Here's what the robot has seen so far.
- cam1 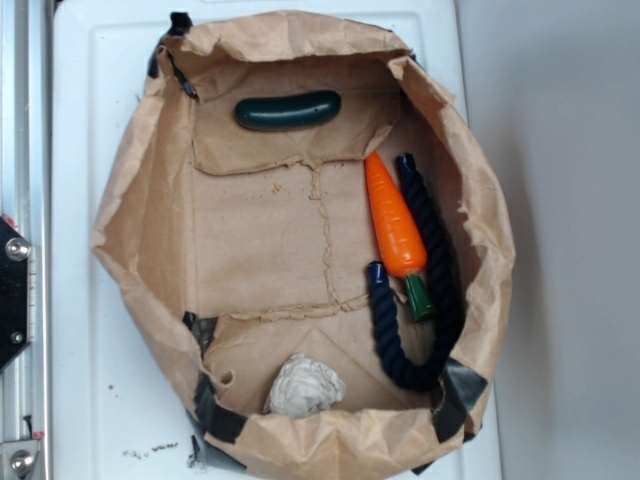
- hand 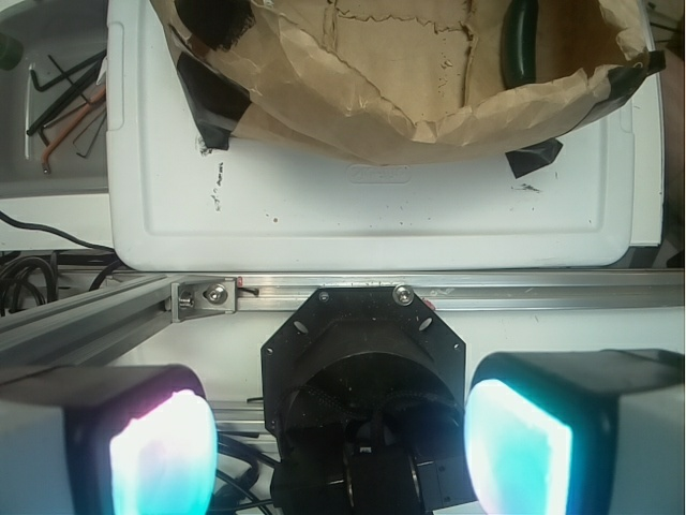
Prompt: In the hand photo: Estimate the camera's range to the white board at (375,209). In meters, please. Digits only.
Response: 0.264

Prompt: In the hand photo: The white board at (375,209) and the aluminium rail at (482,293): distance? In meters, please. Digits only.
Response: 0.103

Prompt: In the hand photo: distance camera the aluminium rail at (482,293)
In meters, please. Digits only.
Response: 0.264

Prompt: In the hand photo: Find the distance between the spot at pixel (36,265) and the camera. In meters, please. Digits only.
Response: 0.266

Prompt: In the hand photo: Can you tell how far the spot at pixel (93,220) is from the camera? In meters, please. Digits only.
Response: 0.268

